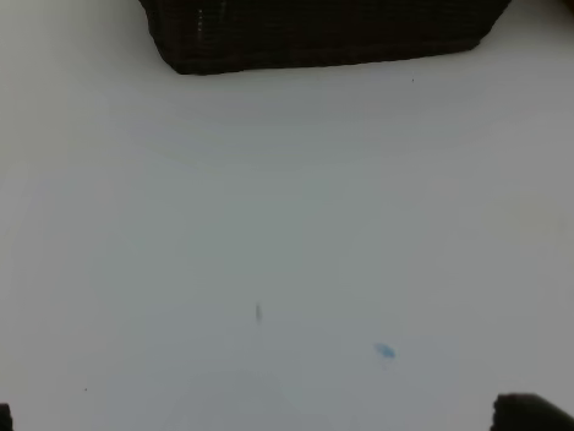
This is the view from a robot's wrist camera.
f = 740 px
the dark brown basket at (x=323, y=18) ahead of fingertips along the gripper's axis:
0.412 m
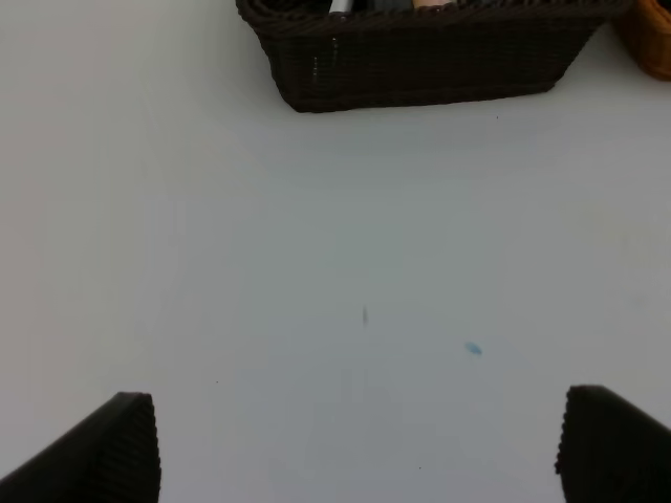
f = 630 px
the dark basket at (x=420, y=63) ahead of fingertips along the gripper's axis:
0.411 m
